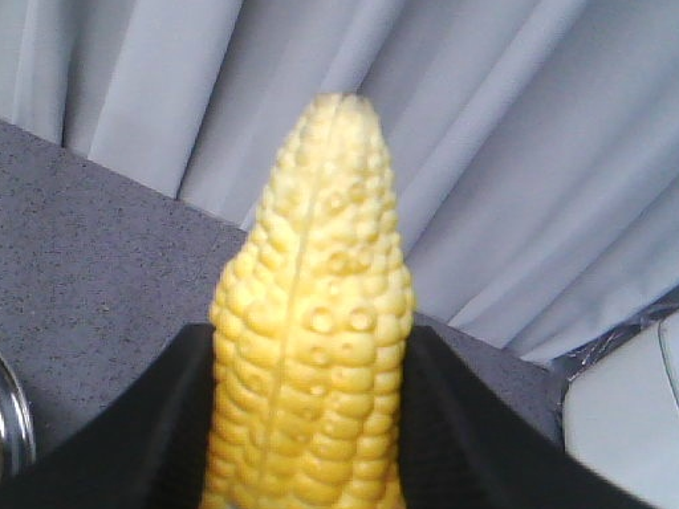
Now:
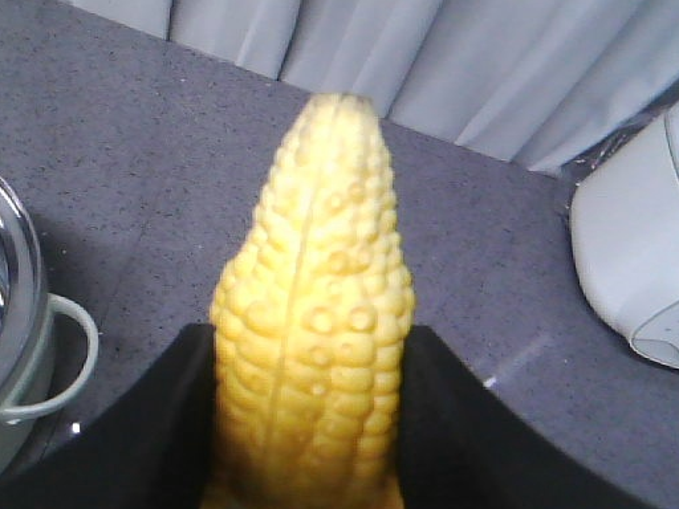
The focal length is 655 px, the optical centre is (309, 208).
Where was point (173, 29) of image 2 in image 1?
[183, 189]
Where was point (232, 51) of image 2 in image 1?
[238, 213]
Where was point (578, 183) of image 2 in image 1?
[571, 378]
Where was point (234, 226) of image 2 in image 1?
hidden
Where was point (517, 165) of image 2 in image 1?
[510, 352]
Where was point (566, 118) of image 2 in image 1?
[560, 313]
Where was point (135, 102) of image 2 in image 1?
[138, 262]
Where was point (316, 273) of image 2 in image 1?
moved
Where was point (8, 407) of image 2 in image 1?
out of view
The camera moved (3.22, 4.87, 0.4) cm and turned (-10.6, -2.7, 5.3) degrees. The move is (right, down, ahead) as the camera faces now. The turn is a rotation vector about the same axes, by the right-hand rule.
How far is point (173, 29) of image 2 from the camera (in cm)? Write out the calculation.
In image 1: (183, 189)
Lens distortion: small
With the camera's turn undone = (183, 189) rotated by (10.6, 2.7, -5.3) degrees = (206, 77)
Shift in y = 77 − 29 = 48 px
Pixels from centre = 77 − 208 = -131 px
Depth = (focal length × move down − pixels from centre × move ahead) / shift = (655 × 4.87 − (-131) × 0.4) / 48 = (3189.85 − (-52.4)) / 48 = 3242.25 / 48 = 67.5 cm
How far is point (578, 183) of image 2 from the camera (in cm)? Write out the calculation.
In image 1: (571, 378)
Lens distortion: small
With the camera's turn undone = (571, 378) rotated by (10.6, 2.7, -5.3) degrees = (609, 230)
Shift in y = 230 − 183 = 47 px
Pixels from centre = 230 − 208 = 22 px
Depth = (focal length × move down − pixels from centre × move ahead) / shift = (655 × 4.87 − 22 × 0.4) / 47 = (3189.85 − 8.8) / 47 = 3181.05 / 47 = 67.7 cm
